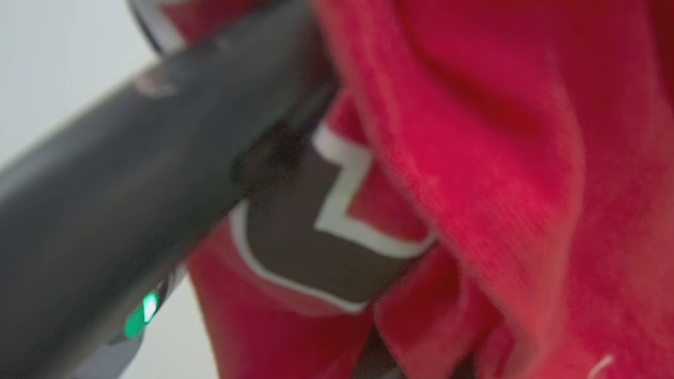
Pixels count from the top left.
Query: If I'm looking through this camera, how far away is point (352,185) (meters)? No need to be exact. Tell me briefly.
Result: From the viewpoint of this photo, point (352,185) is 0.07 meters away.
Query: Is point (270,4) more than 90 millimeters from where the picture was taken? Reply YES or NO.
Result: NO
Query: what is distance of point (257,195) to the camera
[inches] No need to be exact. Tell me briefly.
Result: From where the picture was taken, point (257,195) is about 3 inches away.
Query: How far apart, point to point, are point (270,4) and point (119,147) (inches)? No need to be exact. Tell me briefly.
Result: Measured point to point, point (270,4) and point (119,147) are 1 inch apart.
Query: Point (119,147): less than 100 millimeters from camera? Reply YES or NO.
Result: YES
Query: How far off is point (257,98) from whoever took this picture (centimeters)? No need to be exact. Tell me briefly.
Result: Seen from the camera, point (257,98) lies at a depth of 7 centimeters.
